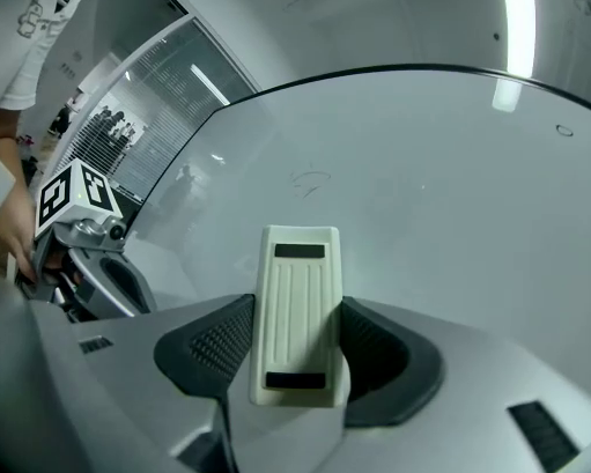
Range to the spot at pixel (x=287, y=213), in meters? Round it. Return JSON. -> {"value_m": 0.18}
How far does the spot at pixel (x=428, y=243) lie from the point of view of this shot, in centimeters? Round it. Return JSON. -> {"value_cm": 11}
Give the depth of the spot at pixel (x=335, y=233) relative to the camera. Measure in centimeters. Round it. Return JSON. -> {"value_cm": 11}
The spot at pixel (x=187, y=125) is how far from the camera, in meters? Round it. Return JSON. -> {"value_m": 1.11}
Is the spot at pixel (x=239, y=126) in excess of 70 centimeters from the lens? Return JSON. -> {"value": false}
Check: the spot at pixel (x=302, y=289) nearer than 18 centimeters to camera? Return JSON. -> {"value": true}
